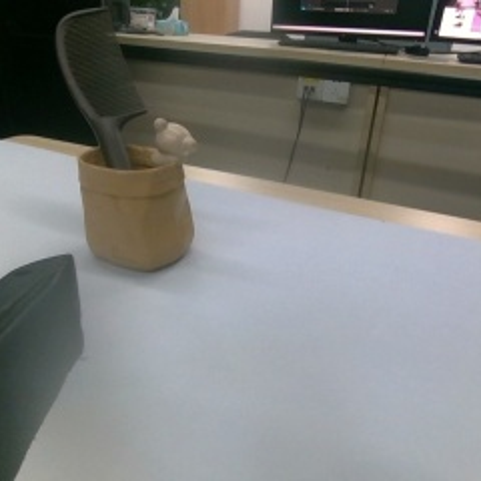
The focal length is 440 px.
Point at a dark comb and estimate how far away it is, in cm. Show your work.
Position in the image: (97, 77)
Opposite edges: (75, 99), (130, 78)
Size in pixels = √((130 - 75)² + (99 - 78)²) = 59 px
Physical size ≈ 5.0 cm
Depth = focal length × physical size / size in pixels = 440 × 5.0 / 59 = 37.3 cm
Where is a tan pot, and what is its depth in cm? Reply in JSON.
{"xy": [135, 209], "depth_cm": 30.4}
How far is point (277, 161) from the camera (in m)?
1.617
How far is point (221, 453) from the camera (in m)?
0.197
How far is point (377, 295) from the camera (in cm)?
31.2
